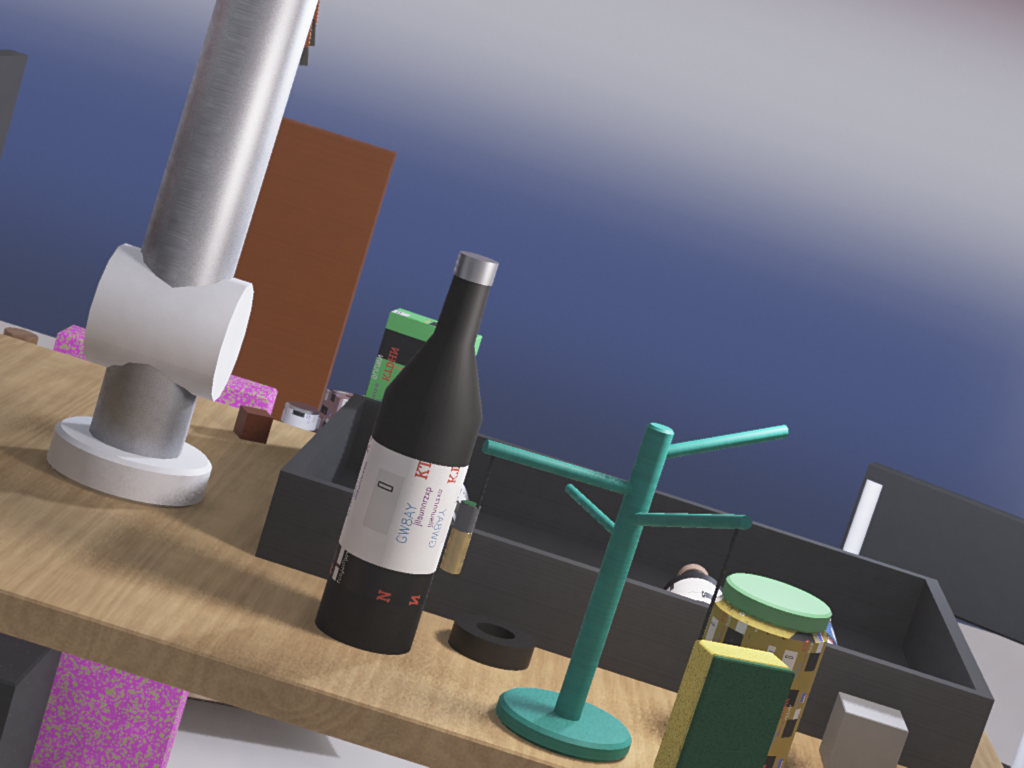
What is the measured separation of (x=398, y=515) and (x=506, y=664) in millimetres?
162

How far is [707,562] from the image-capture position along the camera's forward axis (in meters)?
2.120

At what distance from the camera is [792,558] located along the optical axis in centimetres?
211.3

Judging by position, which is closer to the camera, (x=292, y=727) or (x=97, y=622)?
(x=97, y=622)

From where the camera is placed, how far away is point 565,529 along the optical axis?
2127 millimetres

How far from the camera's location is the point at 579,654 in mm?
1540

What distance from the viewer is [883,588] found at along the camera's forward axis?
6.924 ft

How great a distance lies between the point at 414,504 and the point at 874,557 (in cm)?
214.8

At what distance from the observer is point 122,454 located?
70.81 inches

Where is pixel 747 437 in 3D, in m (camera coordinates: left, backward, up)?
(-0.168, -1.540, -0.038)

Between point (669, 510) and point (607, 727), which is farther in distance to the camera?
point (669, 510)

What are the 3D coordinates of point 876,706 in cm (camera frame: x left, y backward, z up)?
(-28.5, -169.2, -25.2)

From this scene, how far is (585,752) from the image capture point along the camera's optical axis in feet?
4.957

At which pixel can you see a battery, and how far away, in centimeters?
[460,537], 148.9 centimeters

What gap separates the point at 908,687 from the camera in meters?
1.728

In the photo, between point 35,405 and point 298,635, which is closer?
point 298,635

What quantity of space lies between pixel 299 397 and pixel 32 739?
2040 millimetres

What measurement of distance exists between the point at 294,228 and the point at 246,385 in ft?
6.457
